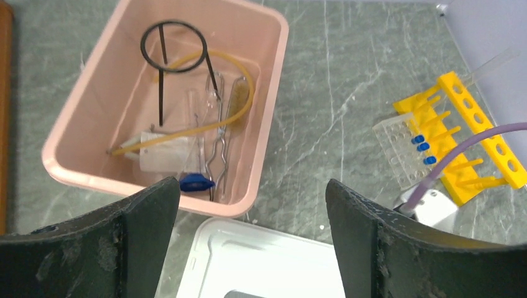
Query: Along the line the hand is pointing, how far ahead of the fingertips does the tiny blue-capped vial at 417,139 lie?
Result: Approx. 0.210 m.
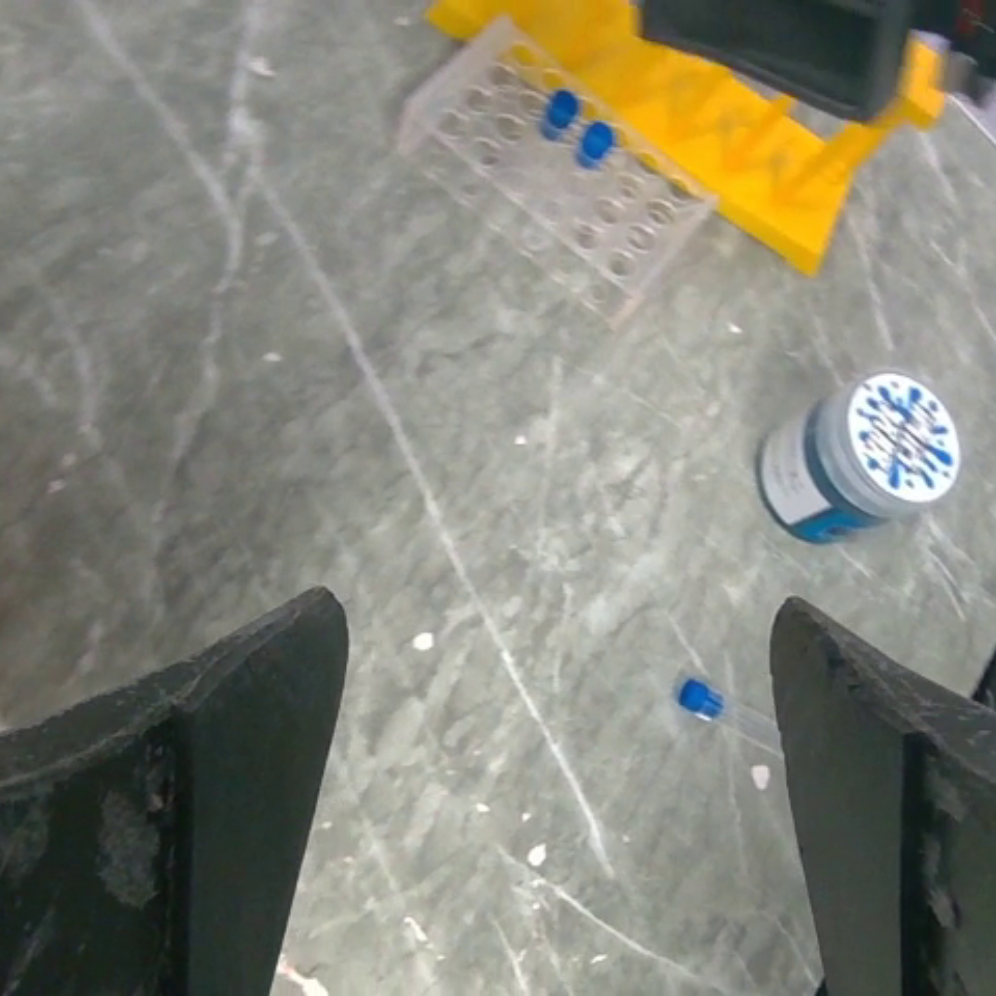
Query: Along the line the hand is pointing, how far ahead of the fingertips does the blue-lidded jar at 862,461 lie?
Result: Approx. 0.169 m.
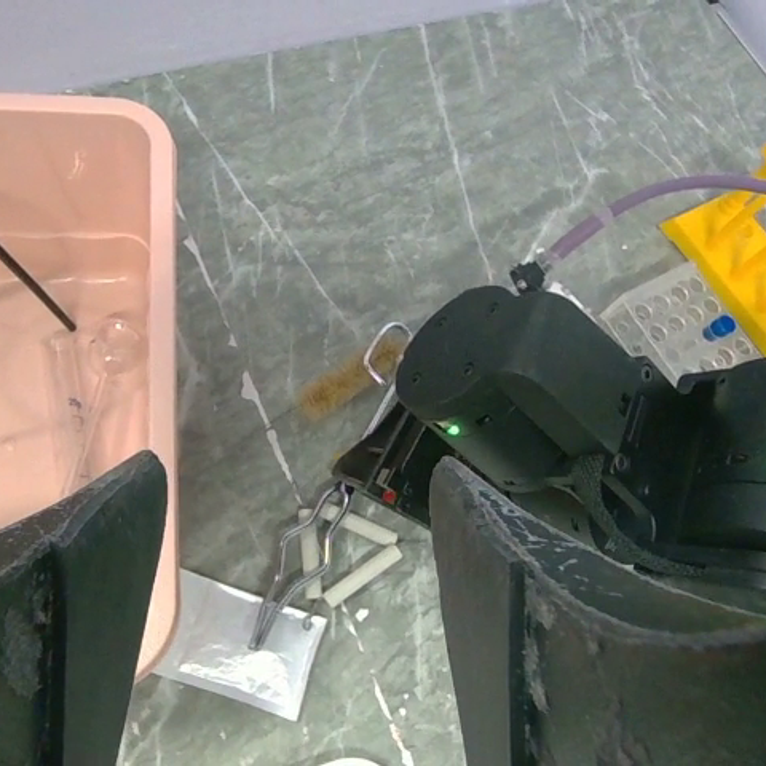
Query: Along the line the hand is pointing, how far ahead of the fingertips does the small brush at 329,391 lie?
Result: Approx. 0.219 m.
